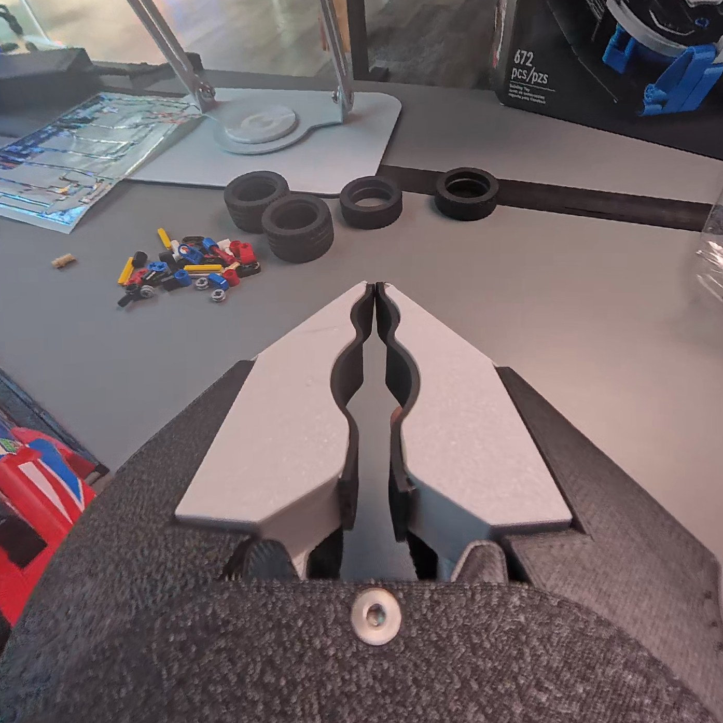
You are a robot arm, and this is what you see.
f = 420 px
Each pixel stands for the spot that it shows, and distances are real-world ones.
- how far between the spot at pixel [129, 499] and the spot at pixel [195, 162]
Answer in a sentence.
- Measured in 3D, the distance from the spot at pixel [129, 499] to the spot at pixel [195, 162] is 0.338 m.
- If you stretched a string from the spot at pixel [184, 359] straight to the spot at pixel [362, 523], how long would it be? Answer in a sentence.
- Taking depth into account, the spot at pixel [184, 359] and the spot at pixel [362, 523] are 0.128 m apart.
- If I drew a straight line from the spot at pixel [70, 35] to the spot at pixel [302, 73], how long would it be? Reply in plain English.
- Straight-line distance, the spot at pixel [70, 35] to the spot at pixel [302, 73]: 1.948 m.
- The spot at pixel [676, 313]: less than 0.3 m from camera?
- yep
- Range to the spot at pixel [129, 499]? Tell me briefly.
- The spot at pixel [129, 499] sits 0.071 m from the camera.
